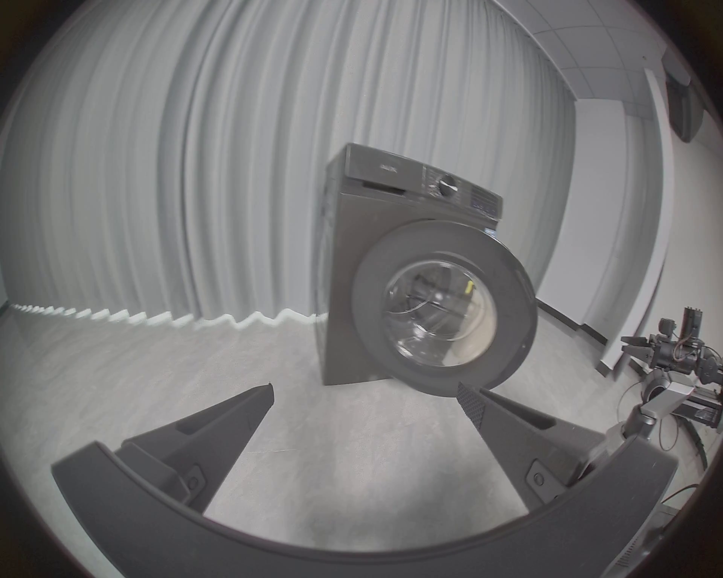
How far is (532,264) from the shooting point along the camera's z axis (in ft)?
5.56

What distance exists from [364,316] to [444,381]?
303mm

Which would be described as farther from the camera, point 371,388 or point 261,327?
point 261,327

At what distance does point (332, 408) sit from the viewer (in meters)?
0.67

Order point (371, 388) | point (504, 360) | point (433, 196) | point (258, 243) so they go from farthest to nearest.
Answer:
point (258, 243)
point (371, 388)
point (433, 196)
point (504, 360)

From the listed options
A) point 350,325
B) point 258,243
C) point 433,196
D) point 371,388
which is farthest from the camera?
point 258,243

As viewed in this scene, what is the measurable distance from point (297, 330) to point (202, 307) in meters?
0.55

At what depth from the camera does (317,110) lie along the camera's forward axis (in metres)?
0.68

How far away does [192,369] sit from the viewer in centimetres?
65.5

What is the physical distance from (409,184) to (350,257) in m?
0.25

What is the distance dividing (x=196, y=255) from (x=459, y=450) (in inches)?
55.47

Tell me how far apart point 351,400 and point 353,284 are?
1.592 feet

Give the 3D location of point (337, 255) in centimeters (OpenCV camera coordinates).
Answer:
(-6.0, -8.7, 51.2)

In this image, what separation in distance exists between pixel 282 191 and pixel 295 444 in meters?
1.03

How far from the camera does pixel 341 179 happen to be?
42.5 cm

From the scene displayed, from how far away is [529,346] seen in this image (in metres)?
0.34

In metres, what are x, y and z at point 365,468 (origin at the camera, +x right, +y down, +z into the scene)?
(0.015, 0.562, 0.477)

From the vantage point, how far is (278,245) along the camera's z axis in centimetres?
94.1

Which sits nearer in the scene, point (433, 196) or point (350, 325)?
point (433, 196)

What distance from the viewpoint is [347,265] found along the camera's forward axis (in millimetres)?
532

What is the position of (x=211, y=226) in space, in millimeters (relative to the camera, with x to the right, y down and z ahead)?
(-733, -305, 794)

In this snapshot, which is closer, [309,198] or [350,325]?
[350,325]

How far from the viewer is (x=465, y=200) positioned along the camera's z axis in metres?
0.53
